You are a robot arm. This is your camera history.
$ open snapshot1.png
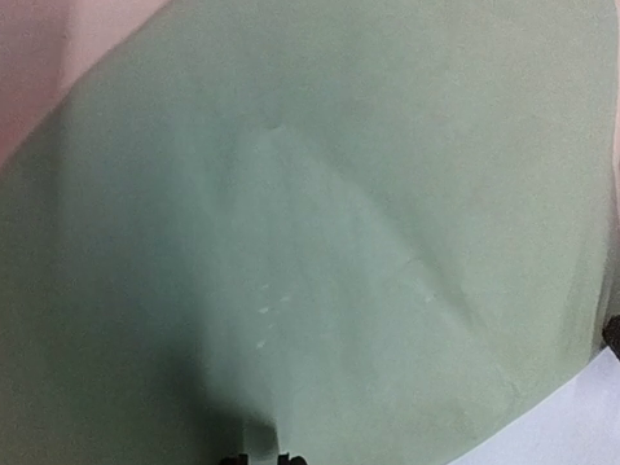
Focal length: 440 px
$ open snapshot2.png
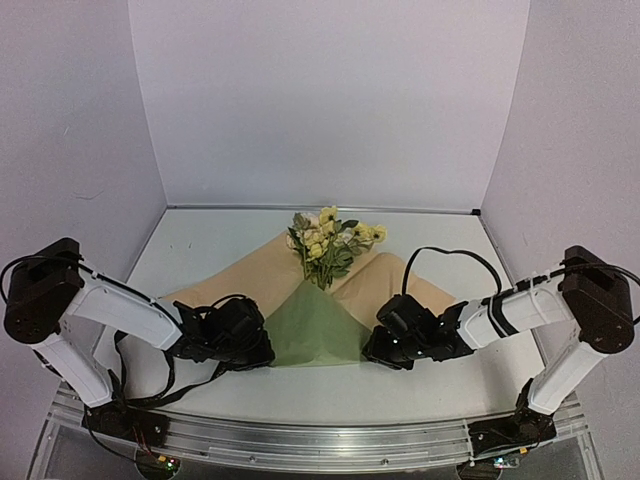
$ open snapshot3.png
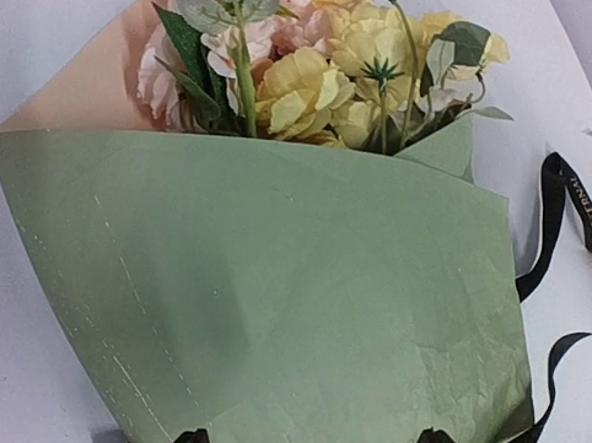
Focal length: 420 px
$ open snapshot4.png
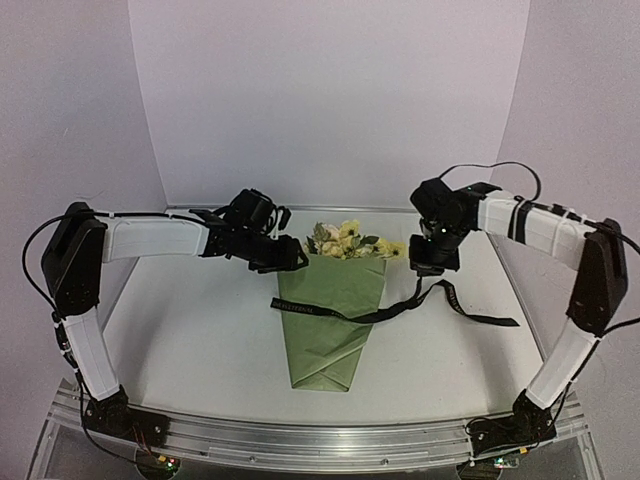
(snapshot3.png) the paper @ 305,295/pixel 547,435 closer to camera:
the paper @ 305,295
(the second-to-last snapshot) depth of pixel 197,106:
0.194 m
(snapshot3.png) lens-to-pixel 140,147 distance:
0.155 m
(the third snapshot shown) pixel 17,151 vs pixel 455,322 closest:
pixel 17,151
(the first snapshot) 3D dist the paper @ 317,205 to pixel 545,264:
0.117 m
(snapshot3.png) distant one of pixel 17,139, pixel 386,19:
pixel 386,19
